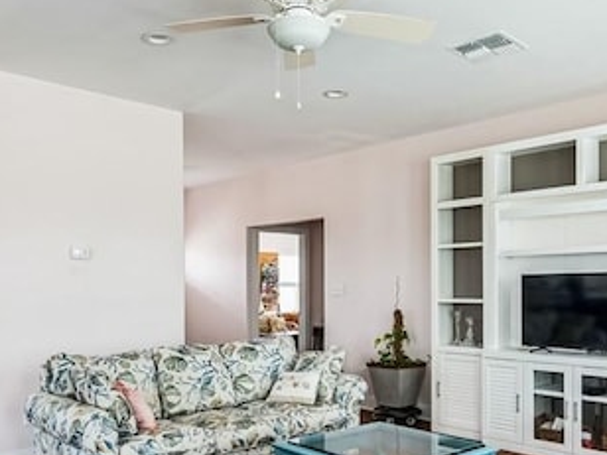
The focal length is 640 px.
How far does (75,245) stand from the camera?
4866mm

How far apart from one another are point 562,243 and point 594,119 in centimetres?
98

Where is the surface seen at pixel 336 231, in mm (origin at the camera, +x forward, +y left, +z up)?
(7094, -354, -64)

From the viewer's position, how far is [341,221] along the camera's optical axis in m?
7.05

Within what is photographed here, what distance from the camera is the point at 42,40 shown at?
3972 millimetres

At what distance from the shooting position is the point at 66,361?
404cm

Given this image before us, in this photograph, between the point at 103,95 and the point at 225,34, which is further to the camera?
the point at 103,95

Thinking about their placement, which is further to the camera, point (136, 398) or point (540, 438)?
point (540, 438)

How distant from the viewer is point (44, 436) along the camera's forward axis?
379 centimetres

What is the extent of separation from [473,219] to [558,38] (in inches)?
86.6

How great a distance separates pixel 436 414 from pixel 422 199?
207cm

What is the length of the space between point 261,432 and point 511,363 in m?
2.25

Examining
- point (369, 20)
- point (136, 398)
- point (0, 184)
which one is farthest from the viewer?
point (0, 184)

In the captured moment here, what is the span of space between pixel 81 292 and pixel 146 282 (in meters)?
0.58

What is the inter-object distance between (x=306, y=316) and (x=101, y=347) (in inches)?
178

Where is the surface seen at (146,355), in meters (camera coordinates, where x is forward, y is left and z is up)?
(4.35, 1.09, -0.90)

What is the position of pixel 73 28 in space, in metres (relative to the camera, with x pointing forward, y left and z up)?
(3.80, 1.32, 1.12)

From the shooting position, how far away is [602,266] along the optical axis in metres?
4.92

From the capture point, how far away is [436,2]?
3.51 meters

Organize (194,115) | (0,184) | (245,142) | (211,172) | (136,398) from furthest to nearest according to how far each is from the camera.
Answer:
(211,172) > (245,142) > (194,115) > (0,184) > (136,398)

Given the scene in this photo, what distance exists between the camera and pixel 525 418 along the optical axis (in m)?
4.90

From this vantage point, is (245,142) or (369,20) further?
(245,142)

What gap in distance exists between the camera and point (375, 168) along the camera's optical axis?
6771 mm
